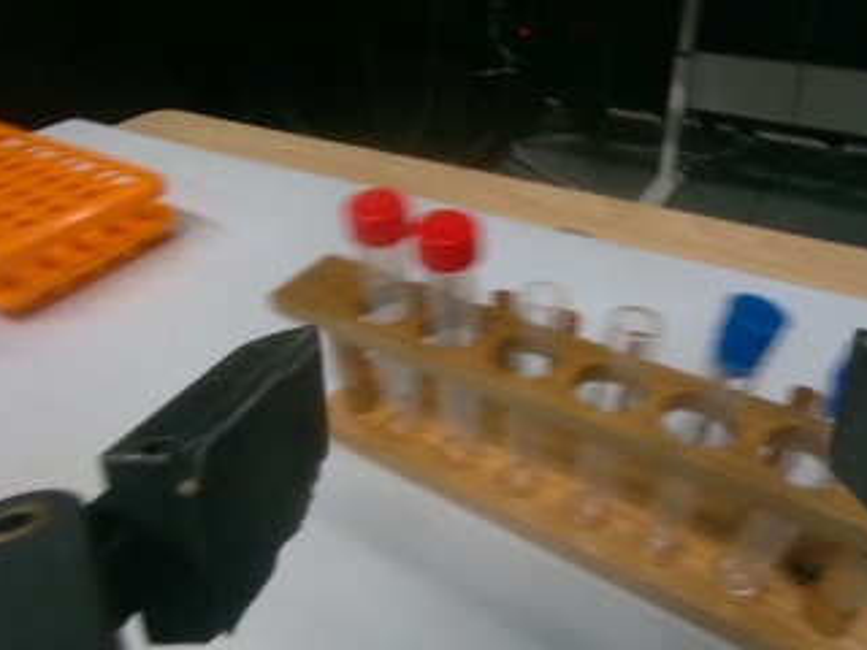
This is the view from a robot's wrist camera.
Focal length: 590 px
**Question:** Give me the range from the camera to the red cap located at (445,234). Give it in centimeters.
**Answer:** 17.5

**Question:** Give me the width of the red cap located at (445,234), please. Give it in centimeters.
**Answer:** 1.6

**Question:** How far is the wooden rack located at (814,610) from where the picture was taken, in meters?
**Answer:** 0.200

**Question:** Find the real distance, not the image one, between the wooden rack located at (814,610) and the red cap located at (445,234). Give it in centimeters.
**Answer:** 17.7

